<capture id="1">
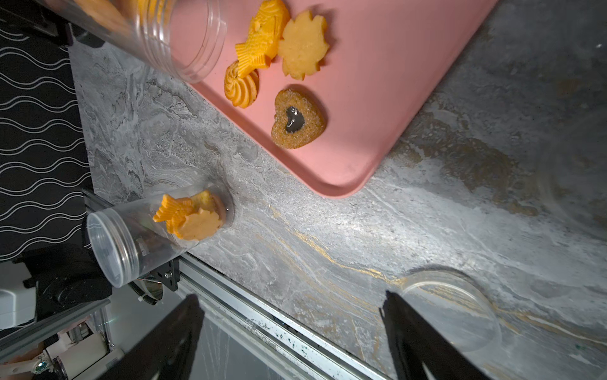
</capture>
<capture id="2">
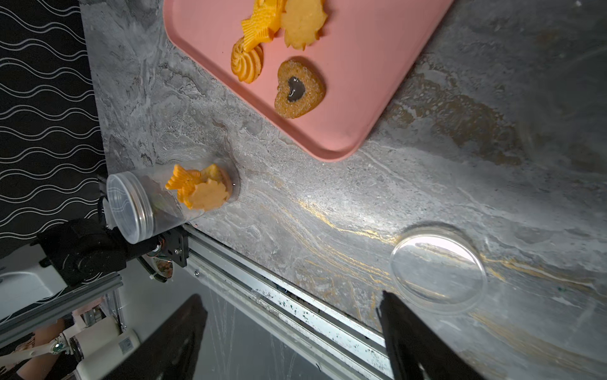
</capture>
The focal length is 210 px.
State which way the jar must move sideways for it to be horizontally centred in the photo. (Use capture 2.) Right
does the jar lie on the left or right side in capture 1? Left
